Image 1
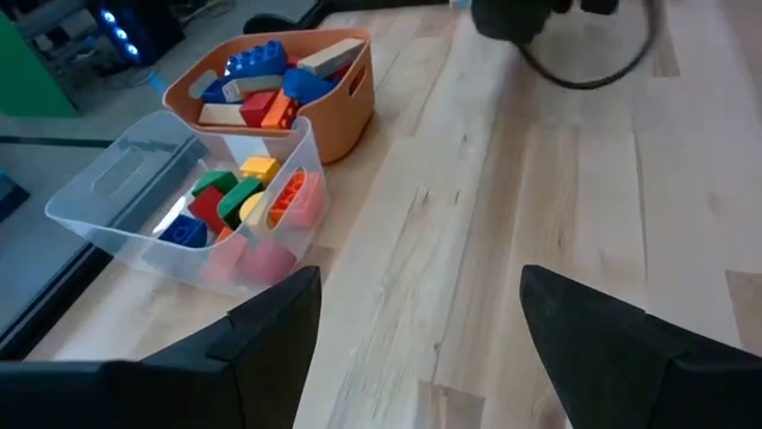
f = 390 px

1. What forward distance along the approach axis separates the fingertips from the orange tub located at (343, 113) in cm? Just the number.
27.9
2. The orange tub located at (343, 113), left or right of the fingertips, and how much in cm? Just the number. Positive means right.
-5.0
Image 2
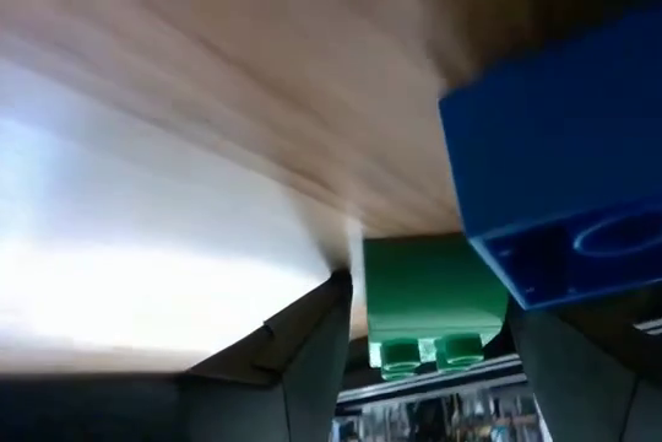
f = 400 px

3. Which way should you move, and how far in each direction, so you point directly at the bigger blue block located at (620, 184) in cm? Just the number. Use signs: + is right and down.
[1.5, -4.5]
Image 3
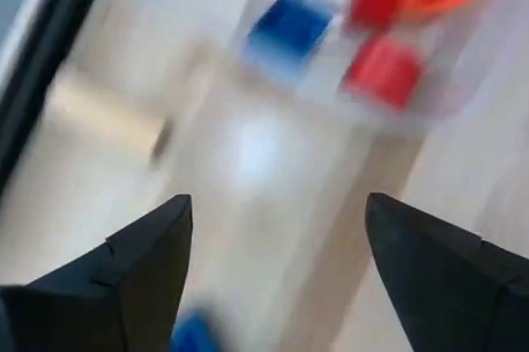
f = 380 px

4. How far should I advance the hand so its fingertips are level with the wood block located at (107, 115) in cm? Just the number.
13.1
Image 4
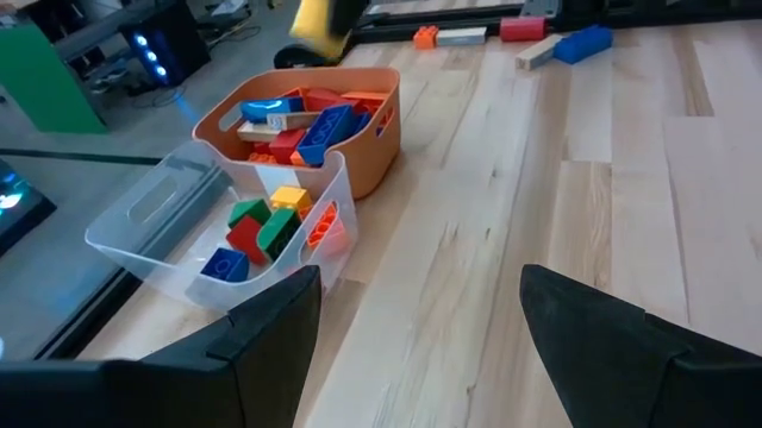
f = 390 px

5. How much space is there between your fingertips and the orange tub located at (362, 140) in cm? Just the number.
26.0
